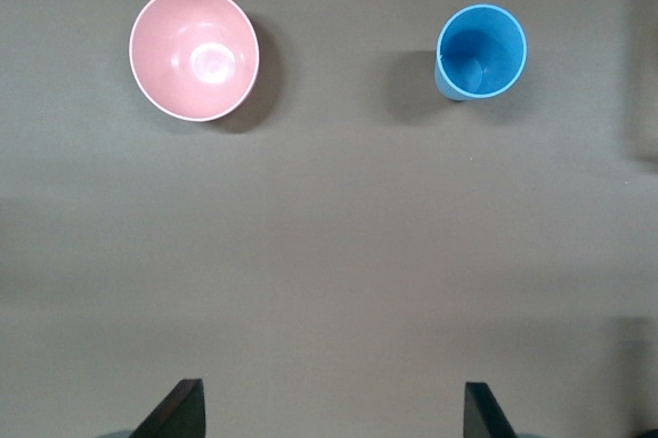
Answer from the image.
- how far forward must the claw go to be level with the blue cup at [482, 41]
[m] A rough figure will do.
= 0.33
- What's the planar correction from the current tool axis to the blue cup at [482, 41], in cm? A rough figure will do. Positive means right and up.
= (14, 22)
